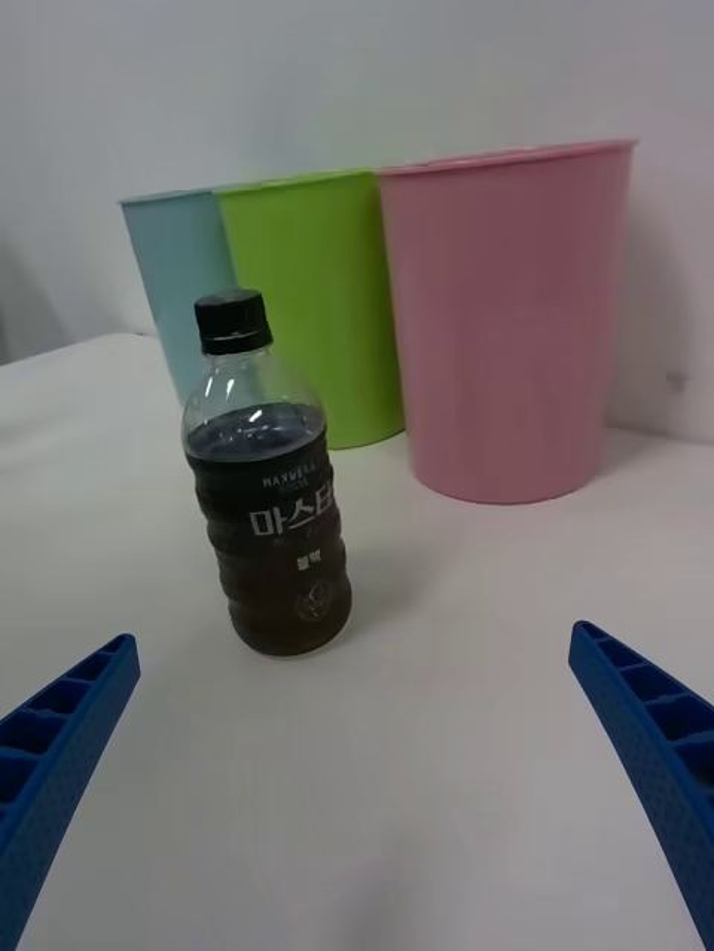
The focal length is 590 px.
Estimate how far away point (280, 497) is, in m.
0.26
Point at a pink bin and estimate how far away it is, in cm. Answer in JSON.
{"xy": [513, 320], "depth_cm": 35.8}
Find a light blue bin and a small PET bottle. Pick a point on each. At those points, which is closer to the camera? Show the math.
Light blue bin: at (176, 290), depth ≈ 58.5 cm
Small PET bottle: at (269, 476), depth ≈ 25.8 cm
Depths: 25.8 < 58.5
Closer to the camera: small PET bottle
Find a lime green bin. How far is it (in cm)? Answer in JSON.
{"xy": [314, 305], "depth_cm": 47.1}
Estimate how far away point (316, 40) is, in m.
0.54
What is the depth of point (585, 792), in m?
0.23
